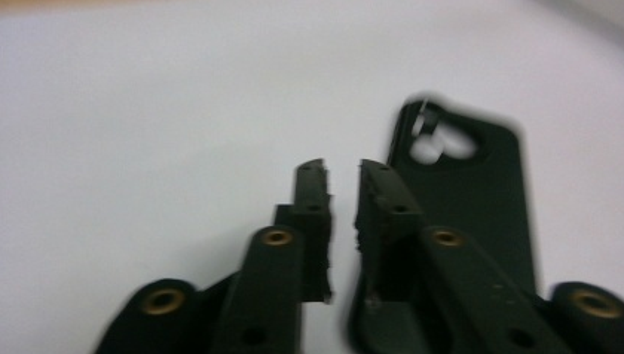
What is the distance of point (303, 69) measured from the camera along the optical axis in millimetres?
237

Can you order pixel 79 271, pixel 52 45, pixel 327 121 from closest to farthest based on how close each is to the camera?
pixel 79 271 → pixel 327 121 → pixel 52 45

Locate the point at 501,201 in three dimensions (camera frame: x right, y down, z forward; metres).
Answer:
(0.098, 0.013, 0.166)

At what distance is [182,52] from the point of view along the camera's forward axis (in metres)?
0.24

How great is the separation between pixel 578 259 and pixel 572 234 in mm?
15

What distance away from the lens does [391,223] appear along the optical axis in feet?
0.26

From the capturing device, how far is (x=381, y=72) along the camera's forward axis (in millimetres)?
244

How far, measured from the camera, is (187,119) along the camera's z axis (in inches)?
7.69

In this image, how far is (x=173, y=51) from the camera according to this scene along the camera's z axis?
0.24 m

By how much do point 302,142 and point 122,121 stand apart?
10.8cm

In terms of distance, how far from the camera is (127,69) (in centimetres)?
22.0

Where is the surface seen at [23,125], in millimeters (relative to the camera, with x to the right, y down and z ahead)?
(-164, -29, 181)

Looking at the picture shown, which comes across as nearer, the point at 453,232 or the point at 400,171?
the point at 453,232

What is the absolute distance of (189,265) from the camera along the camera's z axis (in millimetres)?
141

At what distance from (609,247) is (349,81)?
178mm

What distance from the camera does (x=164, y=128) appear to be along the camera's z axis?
18.9 cm

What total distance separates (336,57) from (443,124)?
101 mm

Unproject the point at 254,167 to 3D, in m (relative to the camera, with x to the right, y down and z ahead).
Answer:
(-0.032, -0.005, 0.177)

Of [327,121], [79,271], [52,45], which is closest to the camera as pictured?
[79,271]

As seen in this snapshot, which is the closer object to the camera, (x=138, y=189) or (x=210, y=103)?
(x=138, y=189)

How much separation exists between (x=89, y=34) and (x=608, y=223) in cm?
36.3

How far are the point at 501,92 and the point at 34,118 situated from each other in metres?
0.31

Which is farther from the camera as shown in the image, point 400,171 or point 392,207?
point 400,171
